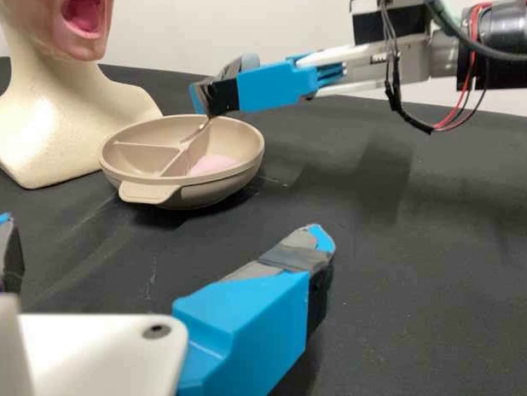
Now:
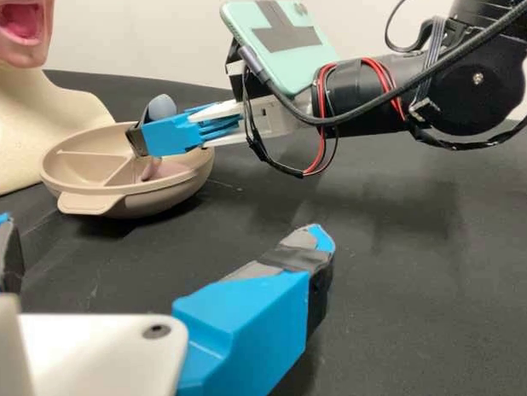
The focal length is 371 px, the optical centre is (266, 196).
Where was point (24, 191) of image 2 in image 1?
[80, 180]
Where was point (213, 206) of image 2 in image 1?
[262, 201]
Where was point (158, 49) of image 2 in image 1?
[202, 45]
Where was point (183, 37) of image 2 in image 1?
[228, 32]
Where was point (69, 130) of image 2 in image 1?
[122, 122]
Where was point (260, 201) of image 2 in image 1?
[309, 197]
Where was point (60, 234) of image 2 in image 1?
[117, 222]
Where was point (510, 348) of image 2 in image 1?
out of view
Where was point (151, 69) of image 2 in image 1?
[195, 64]
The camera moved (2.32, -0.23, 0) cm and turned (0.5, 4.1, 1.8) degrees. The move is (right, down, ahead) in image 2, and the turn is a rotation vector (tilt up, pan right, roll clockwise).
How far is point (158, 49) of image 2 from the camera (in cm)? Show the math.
In image 1: (202, 45)
Lens distortion: small
With the camera's turn undone = (202, 45) rotated by (-0.5, -4.1, -1.8) degrees = (170, 49)
Parallax in x = 170 − 158 = 12 px
Pixels from centre = 170 − 266 = -96 px
Depth = (focal length × move right − pixels from centre × move ahead) ÷ parallax = (371 × 2.32 − (-96) × 0) ÷ 12 = (860.72 − 0) ÷ 12 = 860.72 ÷ 12 = 71.7 cm
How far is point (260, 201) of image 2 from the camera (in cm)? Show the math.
In image 1: (309, 197)
Lens distortion: small
With the camera's turn undone = (309, 197) rotated by (-0.5, -4.1, -1.8) degrees = (282, 199)
Parallax in x = 282 − 260 = 22 px
Pixels from centre = 282 − 266 = 16 px
Depth = (focal length × move right − pixels from centre × move ahead) ÷ parallax = (371 × 2.32 − 16 × 0) ÷ 22 = (860.72 − 0) ÷ 22 = 860.72 ÷ 22 = 39.1 cm
